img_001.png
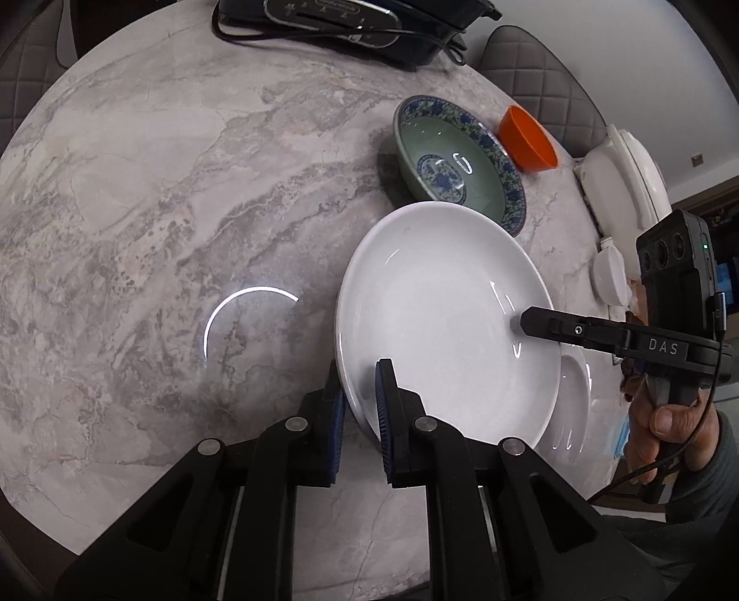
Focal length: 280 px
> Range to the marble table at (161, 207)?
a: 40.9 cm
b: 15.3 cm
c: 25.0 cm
b
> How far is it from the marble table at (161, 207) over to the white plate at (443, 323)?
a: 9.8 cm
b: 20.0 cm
b
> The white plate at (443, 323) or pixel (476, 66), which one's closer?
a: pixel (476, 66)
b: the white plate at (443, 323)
b
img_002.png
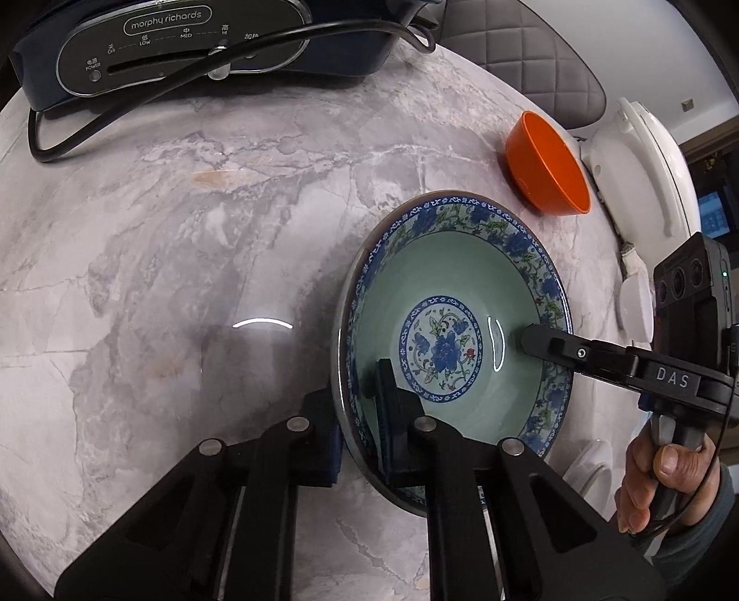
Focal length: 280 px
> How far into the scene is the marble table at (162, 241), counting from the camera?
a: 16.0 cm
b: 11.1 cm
b
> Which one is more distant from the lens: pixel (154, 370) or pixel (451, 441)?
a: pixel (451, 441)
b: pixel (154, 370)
b
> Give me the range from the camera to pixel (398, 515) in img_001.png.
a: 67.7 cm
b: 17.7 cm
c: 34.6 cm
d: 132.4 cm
b
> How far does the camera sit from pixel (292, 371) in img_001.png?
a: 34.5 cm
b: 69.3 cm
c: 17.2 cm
c
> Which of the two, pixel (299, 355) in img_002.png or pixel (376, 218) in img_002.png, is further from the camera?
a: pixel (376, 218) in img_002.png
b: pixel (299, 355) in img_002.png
a
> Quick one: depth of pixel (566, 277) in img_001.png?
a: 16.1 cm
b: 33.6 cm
b
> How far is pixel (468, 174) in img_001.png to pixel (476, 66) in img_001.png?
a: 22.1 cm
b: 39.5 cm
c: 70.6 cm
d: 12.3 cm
c
